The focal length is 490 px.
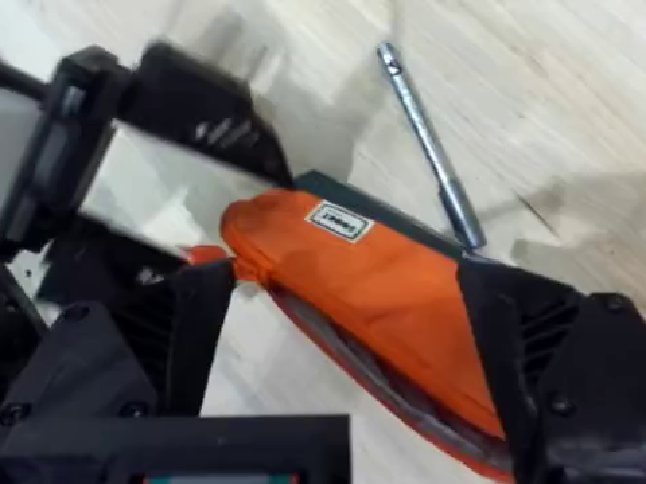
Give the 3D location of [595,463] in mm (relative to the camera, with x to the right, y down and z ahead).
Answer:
(55, 44, 97)

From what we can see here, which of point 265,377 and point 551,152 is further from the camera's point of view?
point 265,377

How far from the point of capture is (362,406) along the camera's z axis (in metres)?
0.343

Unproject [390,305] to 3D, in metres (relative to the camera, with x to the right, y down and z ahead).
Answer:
(0.033, 0.031, 0.235)

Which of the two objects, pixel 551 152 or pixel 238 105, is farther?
pixel 551 152

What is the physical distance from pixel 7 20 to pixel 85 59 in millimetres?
343

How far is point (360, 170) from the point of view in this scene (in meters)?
0.330

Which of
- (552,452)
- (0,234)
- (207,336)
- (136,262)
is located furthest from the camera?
(136,262)

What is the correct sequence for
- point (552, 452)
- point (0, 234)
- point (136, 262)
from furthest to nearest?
point (136, 262), point (0, 234), point (552, 452)

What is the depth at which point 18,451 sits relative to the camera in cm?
10.0

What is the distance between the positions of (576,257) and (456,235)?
0.068 metres

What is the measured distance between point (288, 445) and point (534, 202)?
0.780 ft

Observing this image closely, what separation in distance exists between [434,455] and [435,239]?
0.144 meters

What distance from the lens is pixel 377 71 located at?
0.320 m

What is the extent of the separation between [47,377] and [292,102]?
0.266 meters

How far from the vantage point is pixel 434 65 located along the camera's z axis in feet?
0.997

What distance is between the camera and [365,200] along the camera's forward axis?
12.48 inches

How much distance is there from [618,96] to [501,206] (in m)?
0.085

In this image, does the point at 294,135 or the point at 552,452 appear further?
the point at 294,135

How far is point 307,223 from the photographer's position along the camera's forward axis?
0.932 ft

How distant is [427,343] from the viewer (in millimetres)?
219

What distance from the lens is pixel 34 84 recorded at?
225mm

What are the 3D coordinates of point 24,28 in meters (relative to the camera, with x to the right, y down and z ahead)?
(-0.273, -0.196, 0.459)
